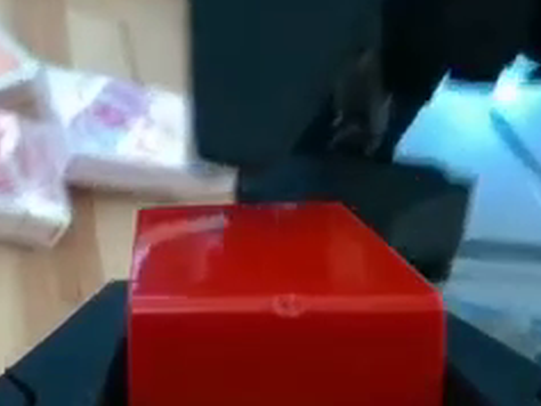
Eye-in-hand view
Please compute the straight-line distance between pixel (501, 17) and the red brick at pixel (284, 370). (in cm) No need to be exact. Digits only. 12
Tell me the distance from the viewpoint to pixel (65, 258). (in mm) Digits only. 339
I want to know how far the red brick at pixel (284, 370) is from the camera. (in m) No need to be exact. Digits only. 0.08
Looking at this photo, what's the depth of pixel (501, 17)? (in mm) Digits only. 171
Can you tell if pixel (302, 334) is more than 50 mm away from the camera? Yes
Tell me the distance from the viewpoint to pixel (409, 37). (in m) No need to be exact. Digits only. 0.18
